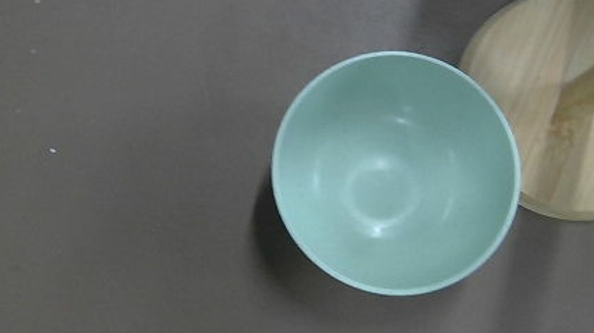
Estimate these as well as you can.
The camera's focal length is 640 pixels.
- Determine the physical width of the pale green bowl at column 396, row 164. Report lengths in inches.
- It measures about 5.3 inches.
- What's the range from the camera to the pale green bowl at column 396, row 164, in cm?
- The pale green bowl at column 396, row 164 sits about 39.9 centimetres away.
